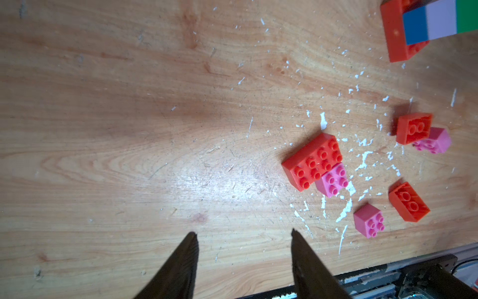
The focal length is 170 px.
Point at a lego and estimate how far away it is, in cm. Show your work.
Location: (409, 204)
Edges: (398, 211), (418, 195)
Size in the image = sqrt((418 - 398)**2 + (211 - 195)**2) = 26 px
True size ~ 4.0 cm
Depth = focal length * true size / size in the image = 170 * 4.0 / 26 = 26.2 cm
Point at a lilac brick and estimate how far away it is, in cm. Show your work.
Location: (332, 182)
Edges: (321, 192), (345, 172)
Size in the image = sqrt((345 - 321)**2 + (192 - 172)**2) = 31 px
True size ~ 3.5 cm
Depth = focal length * true size / size in the image = 170 * 3.5 / 31 = 19.2 cm
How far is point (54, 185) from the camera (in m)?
0.133
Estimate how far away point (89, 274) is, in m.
0.157
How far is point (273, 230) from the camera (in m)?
0.213
